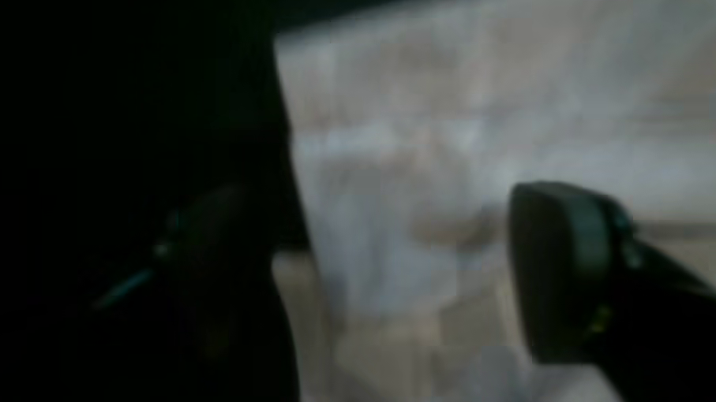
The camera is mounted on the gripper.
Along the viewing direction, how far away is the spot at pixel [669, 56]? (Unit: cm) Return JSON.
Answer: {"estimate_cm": 13.2}
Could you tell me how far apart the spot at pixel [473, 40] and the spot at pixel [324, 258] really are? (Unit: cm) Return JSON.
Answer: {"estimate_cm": 9.3}
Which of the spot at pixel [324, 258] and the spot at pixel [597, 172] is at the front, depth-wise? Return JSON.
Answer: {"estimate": "spot at pixel [597, 172]"}
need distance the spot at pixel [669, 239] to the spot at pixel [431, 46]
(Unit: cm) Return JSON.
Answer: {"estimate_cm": 10.3}
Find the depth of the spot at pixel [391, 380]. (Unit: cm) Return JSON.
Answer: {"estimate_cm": 15.9}
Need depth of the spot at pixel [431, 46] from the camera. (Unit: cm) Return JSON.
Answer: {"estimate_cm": 14.9}
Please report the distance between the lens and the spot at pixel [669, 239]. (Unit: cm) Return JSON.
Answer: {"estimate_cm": 13.4}
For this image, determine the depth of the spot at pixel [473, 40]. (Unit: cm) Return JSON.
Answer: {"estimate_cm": 14.5}
